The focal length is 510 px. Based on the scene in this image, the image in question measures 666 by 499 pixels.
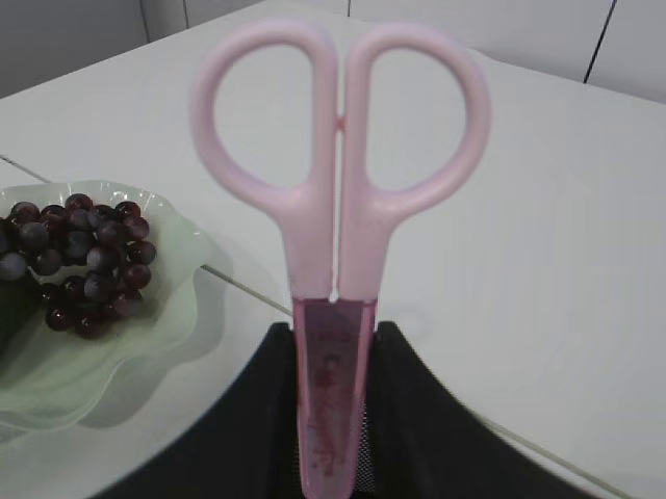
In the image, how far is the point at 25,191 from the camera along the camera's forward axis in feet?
1.283

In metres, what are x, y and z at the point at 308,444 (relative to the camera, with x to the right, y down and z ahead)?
(-0.007, 0.053, 0.127)

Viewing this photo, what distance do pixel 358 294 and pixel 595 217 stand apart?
438 mm

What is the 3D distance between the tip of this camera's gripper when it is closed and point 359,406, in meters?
0.018

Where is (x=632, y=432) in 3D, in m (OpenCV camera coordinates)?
(0.180, 0.123, 0.313)

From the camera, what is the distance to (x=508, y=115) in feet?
2.042

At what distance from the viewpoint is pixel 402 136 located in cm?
57.5

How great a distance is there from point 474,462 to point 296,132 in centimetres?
53.7

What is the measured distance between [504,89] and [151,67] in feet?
1.561

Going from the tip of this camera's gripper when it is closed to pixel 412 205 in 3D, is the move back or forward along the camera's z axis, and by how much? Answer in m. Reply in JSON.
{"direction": "back", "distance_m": 0.021}

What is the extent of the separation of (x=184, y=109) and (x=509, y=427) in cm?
49.3

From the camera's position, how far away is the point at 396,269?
41.6 centimetres

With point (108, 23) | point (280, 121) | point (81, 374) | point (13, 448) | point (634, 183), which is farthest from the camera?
point (108, 23)

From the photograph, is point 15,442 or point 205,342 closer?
point 15,442

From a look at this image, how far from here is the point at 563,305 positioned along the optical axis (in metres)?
0.392

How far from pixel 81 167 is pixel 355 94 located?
1.644 feet

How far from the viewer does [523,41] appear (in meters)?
0.752

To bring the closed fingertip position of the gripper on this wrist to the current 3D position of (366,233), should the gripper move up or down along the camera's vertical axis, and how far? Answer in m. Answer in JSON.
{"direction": "up", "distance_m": 0.025}

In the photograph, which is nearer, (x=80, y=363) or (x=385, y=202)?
(x=385, y=202)

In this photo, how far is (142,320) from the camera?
14.23 inches

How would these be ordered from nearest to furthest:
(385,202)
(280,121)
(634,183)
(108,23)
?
1. (385,202)
2. (634,183)
3. (280,121)
4. (108,23)

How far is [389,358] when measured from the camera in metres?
0.098

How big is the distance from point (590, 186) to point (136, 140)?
47.6cm

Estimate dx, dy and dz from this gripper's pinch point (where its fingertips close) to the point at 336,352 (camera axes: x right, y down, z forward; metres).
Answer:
(0.001, 0.002, -0.008)

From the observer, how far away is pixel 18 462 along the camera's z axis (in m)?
0.292

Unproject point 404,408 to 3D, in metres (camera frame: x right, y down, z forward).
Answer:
(0.011, 0.028, 0.082)

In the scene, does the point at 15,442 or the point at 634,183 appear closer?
the point at 15,442
